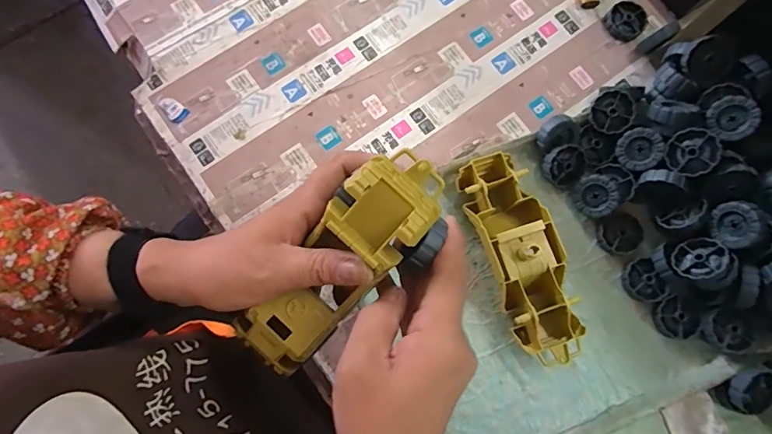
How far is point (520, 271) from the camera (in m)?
0.364
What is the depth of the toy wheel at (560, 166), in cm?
42.1
